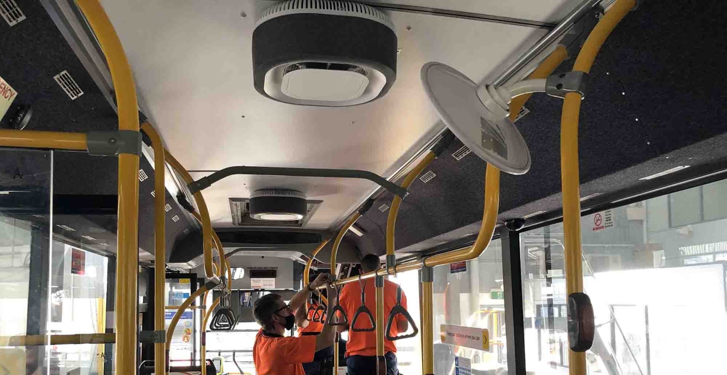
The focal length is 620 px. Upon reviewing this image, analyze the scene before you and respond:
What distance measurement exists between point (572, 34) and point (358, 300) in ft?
14.3

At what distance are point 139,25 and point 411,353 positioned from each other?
5.83 m

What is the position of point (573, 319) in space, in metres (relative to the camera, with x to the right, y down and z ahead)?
(0.44, 0.27, 1.29)

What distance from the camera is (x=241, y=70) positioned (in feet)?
8.02

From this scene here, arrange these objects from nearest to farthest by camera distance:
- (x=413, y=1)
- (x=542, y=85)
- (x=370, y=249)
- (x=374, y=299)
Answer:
(x=542, y=85) → (x=413, y=1) → (x=374, y=299) → (x=370, y=249)

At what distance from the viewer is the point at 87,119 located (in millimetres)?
2611

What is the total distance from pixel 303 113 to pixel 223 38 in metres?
0.97

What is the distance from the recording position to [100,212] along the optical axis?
2.26m

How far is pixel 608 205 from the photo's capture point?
10.4 ft

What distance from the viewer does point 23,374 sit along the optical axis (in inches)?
61.9

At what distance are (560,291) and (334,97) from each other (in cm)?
225

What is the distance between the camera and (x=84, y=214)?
2281mm

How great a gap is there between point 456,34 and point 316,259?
20.8 feet

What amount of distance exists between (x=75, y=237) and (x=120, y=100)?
53.7 inches

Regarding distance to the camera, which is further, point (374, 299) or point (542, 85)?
point (374, 299)

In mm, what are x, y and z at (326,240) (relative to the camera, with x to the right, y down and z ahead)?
(-340, 486, 5699)

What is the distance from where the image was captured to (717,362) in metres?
2.48

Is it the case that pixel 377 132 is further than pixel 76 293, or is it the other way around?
pixel 377 132

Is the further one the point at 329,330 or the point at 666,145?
the point at 329,330

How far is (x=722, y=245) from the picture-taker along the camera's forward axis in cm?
246

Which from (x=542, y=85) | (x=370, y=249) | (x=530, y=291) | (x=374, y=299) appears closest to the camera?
(x=542, y=85)

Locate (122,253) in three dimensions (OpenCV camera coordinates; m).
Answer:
(-0.54, 0.15, 1.38)

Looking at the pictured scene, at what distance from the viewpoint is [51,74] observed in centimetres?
211
